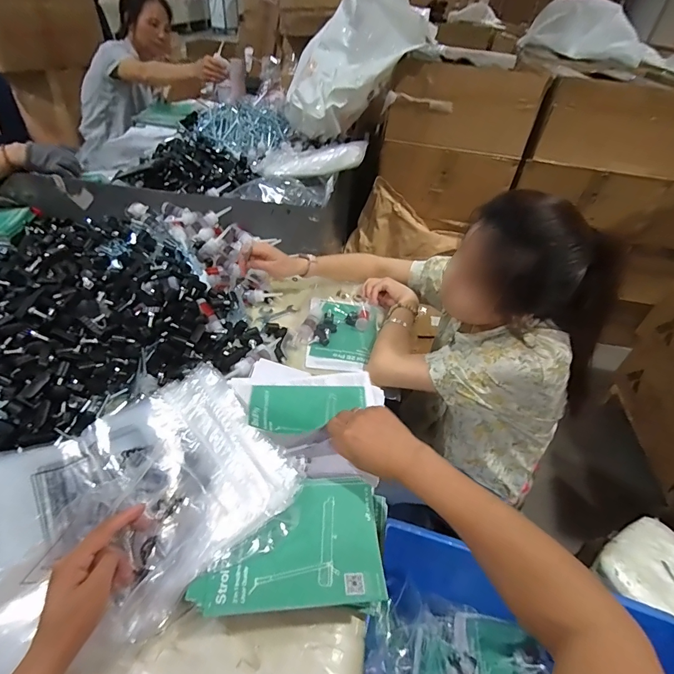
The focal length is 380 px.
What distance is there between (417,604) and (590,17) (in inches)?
103.15

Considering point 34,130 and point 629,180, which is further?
point 629,180

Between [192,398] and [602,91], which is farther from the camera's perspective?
[602,91]

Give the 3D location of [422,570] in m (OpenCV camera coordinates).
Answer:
(0.242, 0.661, 1.087)

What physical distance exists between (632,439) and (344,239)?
1389 millimetres

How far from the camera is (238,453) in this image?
46.9cm

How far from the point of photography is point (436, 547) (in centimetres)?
110.1

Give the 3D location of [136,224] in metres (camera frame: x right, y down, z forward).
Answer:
(-0.427, -0.240, 0.816)

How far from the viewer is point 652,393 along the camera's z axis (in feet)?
4.33

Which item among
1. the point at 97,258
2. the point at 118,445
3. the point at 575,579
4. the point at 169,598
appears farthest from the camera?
the point at 97,258

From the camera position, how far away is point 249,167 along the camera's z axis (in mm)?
1054

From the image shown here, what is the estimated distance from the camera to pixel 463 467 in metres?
0.84

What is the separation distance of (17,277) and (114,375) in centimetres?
27.4

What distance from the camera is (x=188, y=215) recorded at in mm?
842

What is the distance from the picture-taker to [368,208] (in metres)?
1.48

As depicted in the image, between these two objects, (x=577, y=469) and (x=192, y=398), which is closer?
(x=192, y=398)

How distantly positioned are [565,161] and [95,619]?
1.75 metres

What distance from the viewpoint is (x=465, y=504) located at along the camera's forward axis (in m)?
0.39

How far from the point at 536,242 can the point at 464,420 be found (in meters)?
0.40

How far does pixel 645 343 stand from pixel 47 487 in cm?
175.1

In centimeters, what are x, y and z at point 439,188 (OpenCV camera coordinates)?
(40.1, -58.2, 150.6)

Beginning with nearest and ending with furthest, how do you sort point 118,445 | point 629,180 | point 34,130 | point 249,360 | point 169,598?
point 169,598
point 118,445
point 249,360
point 34,130
point 629,180

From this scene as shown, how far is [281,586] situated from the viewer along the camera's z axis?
39.5 cm
